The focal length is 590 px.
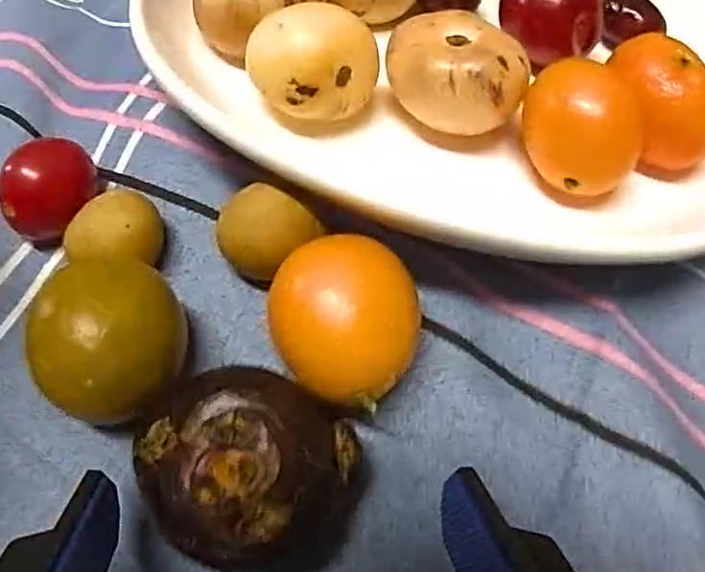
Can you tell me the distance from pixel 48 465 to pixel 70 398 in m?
0.030

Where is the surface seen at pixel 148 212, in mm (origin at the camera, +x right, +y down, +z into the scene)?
(-54, -20, 149)

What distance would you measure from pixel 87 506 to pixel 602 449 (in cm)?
11.6

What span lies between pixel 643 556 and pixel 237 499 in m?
0.096

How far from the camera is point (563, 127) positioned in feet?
0.491

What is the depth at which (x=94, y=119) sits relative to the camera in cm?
18.7

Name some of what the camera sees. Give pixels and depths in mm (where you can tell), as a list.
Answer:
- white plate (483, 210)
- green-yellow fruit (105, 339): 115 mm
- red tomato (44, 184): 149 mm

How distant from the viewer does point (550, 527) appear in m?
0.123

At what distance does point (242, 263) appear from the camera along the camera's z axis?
14.5cm

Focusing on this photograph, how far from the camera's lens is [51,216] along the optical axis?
0.152 m

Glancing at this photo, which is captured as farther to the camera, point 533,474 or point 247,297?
point 247,297

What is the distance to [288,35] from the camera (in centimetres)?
15.2

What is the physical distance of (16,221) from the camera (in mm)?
150

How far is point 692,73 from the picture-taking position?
0.155 metres

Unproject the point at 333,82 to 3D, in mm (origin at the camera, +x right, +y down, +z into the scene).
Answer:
(-4, -56, 157)

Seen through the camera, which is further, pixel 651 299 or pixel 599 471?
pixel 651 299

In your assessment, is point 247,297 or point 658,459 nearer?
point 658,459

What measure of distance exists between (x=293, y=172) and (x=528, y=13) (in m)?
0.117
